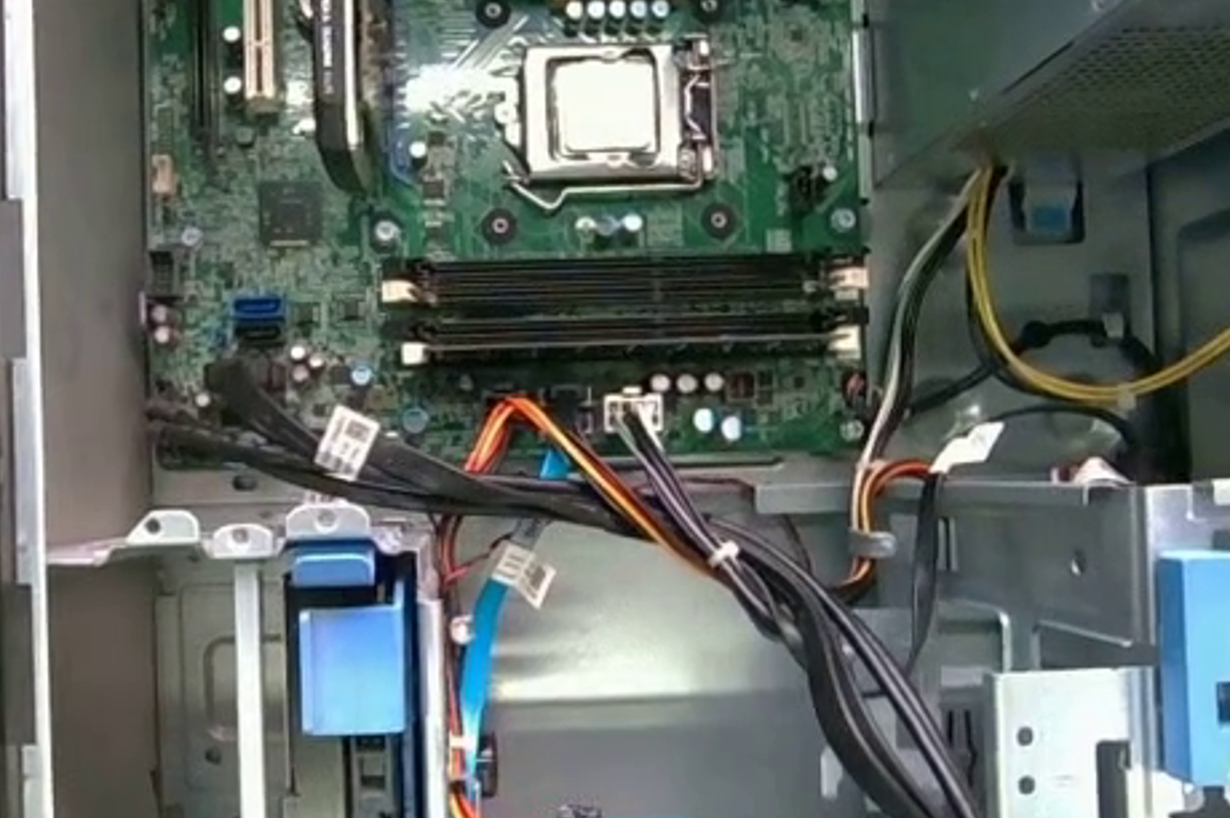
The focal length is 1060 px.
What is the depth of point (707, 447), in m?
0.362
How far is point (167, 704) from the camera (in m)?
0.369
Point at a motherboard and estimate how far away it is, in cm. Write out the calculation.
Pixel: (504, 110)
Endpoints: (148, 134), (854, 134)
Span in the image = 854 − 148 = 706 px
Actual span ≈ 24.3 cm
Distance from the camera = focal length × actual span / span in the image = 1060 × 24.3 / 706 = 36.5 cm
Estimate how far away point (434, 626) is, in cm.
23.2
